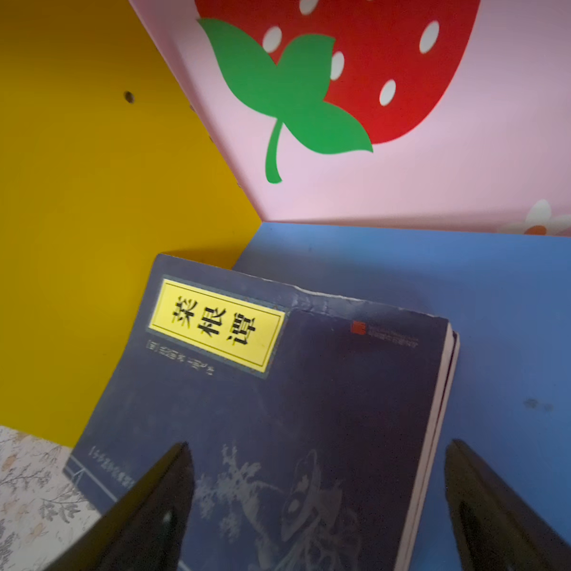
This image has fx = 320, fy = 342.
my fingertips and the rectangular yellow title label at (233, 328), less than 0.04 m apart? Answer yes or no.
no
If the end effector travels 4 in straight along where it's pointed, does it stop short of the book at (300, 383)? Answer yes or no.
no
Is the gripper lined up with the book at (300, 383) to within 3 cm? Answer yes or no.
yes
